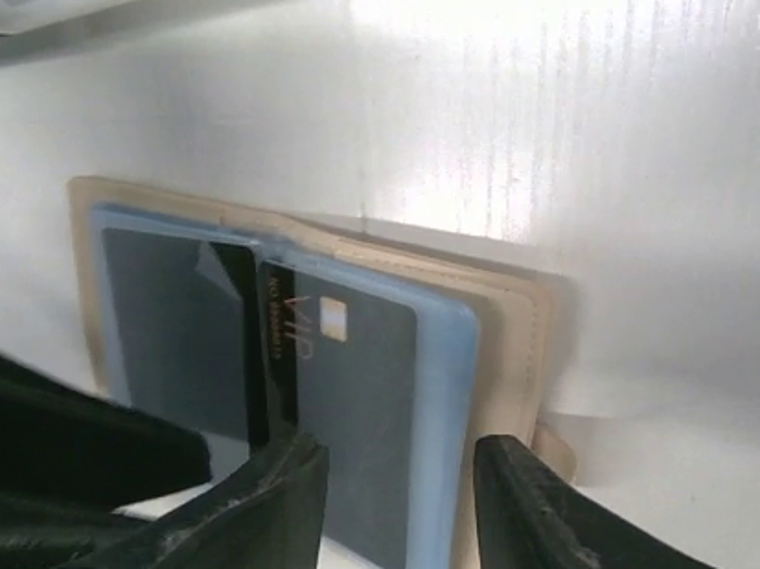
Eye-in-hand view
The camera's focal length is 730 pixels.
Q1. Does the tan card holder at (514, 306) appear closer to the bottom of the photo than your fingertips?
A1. No.

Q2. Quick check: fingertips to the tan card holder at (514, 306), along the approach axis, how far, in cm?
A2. 4.5cm.

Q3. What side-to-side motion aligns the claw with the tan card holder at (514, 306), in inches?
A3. Right 1.1in.

